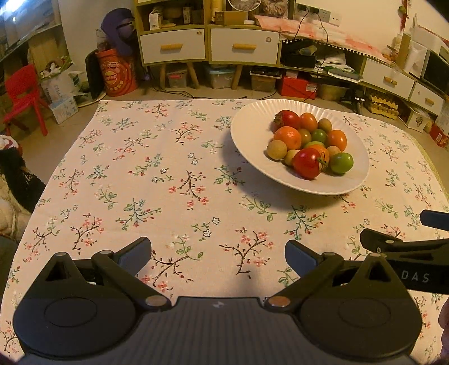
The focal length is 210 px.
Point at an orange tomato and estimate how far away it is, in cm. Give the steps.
Pixel: (287, 134)
Edge pixels: (277, 129), (300, 145)
Size in pixels = sqrt((300 - 277)^2 + (145 - 129)^2) = 28 px
Actual size ≈ 3.8 cm
Distance = focal length * actual size / size in pixels = 210 * 3.8 / 28 = 28.5 cm
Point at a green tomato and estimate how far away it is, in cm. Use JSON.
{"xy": [342, 162], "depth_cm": 23.1}
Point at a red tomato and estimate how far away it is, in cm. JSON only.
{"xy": [306, 164], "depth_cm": 22.7}
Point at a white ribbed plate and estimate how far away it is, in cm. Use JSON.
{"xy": [251, 133], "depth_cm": 29.2}
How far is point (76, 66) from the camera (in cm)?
108.9
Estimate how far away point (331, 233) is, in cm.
21.7
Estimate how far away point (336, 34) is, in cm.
78.9
